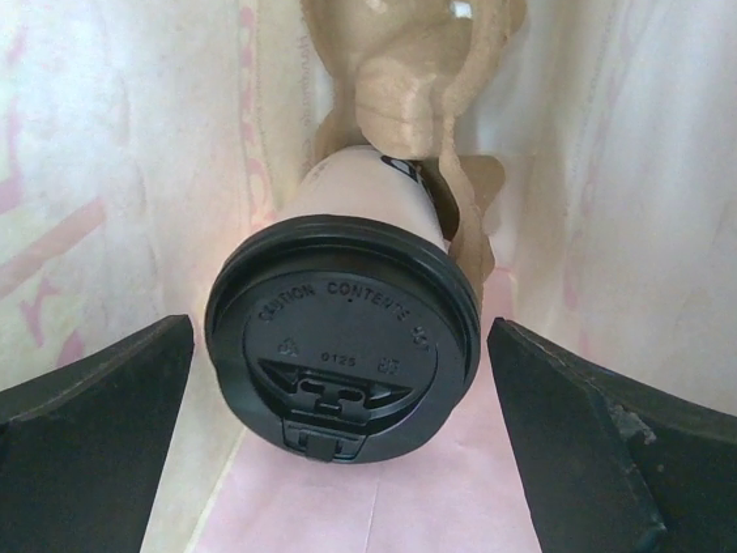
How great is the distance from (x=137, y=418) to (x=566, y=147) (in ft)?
0.723

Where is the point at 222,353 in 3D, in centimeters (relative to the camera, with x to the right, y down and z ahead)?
(-4.3, 2.3, 15.0)

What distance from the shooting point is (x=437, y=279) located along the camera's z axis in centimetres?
14.0

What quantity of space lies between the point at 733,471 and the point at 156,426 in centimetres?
11.3

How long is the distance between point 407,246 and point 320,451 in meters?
0.077

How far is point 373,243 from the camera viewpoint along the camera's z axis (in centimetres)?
13.7

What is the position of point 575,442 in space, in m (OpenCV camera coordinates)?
(0.039, 0.031, 0.098)

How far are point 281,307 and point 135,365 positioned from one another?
0.142 feet

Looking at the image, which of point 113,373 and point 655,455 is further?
point 113,373

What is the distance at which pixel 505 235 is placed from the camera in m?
0.282

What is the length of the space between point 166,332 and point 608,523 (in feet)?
0.342

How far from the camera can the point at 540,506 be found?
0.378 ft

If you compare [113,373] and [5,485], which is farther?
[113,373]

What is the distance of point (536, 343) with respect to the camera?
0.123 metres

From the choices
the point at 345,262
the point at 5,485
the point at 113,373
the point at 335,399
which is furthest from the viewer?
the point at 335,399

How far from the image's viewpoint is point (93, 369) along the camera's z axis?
0.098 metres

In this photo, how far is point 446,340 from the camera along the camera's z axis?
14.2cm

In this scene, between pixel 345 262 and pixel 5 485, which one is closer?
pixel 5 485

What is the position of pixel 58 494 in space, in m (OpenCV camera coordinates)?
(-0.050, 0.035, 0.080)

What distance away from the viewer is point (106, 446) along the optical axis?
9.6cm

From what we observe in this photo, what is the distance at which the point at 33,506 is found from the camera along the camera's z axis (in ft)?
0.242

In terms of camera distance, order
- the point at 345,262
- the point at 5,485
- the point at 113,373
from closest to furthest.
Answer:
the point at 5,485, the point at 113,373, the point at 345,262

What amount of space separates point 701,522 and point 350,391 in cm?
10.4
